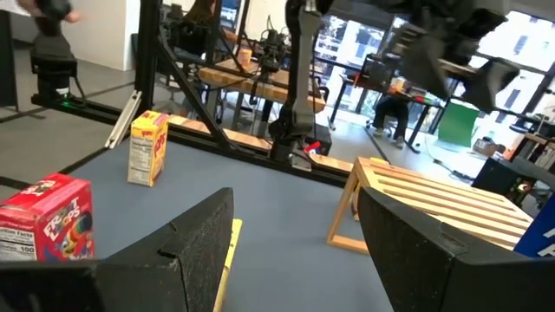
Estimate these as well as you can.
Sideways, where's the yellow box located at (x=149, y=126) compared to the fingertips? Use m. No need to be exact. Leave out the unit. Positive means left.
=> 0.23
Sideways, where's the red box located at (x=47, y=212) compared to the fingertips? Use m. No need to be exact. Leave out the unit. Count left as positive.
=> 0.22
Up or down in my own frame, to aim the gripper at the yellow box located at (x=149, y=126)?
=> down
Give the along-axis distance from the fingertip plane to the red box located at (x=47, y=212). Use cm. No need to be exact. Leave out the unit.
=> 12
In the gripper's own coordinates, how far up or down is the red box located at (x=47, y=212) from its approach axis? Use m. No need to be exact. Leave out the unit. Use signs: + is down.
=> 0.08
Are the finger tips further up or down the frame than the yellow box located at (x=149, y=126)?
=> down
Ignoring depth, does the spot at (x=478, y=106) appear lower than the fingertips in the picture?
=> no
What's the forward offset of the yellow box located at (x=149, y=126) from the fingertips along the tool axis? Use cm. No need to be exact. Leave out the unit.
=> 36
